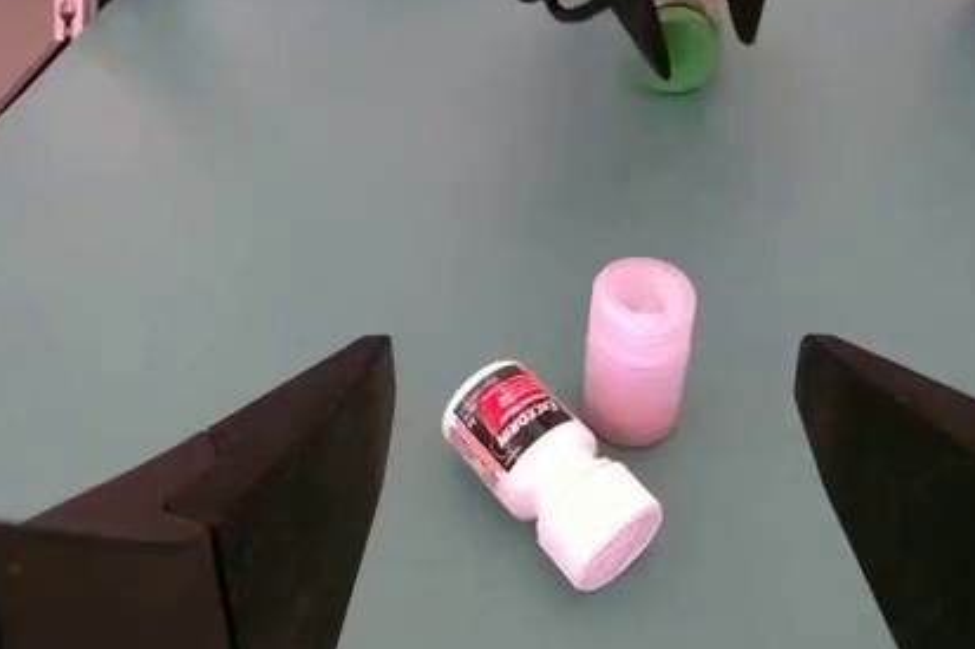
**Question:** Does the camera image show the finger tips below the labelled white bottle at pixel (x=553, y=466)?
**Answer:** no

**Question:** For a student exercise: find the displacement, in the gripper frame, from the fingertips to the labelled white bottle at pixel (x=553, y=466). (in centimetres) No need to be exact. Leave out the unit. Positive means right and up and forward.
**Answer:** +0, -8, +8

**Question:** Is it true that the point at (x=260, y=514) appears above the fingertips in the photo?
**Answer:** no

